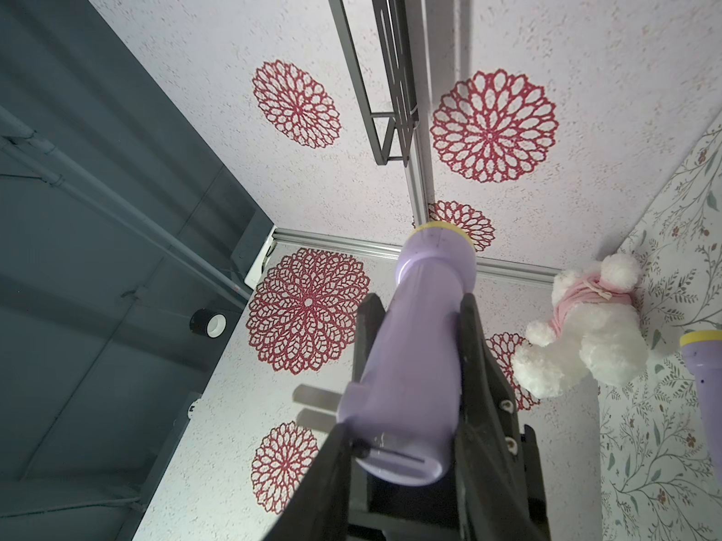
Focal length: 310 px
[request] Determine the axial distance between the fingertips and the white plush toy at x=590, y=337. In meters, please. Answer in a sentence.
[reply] The forward offset of the white plush toy at x=590, y=337 from the gripper's fingertips along the tool axis is 0.265 m.
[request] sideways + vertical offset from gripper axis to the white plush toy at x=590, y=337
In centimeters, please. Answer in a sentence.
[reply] To center the white plush toy at x=590, y=337 on the tool axis, the gripper moves 24.7 cm to the right and 17.0 cm down.
